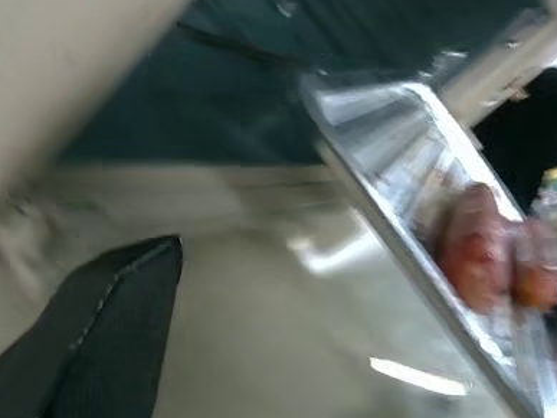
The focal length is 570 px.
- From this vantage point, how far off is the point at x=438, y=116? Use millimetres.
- about 344 millimetres
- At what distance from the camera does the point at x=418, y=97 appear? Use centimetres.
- about 33.8 centimetres
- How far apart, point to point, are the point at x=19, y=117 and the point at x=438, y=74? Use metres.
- about 0.294 metres
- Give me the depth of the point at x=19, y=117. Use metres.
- about 0.137 metres
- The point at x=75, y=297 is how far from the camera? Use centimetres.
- about 7.3 centimetres
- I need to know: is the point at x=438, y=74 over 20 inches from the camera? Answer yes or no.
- no
